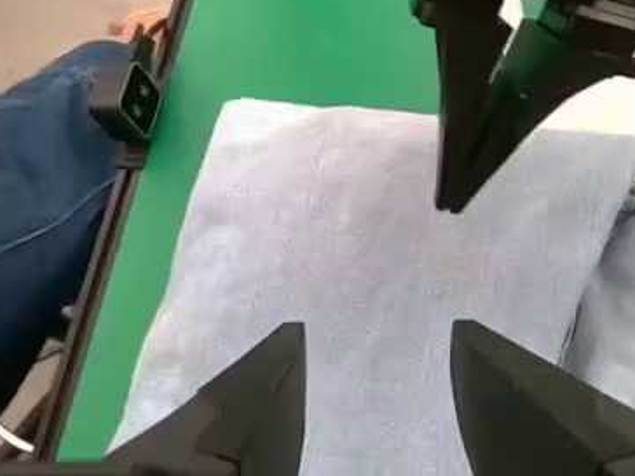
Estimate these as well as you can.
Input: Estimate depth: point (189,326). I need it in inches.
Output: 13.6
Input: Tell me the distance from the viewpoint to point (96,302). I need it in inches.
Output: 15.6
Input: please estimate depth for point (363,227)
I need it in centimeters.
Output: 35.9
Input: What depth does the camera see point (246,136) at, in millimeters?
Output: 413
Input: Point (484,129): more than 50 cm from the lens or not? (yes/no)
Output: No.
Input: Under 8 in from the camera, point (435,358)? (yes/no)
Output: No.
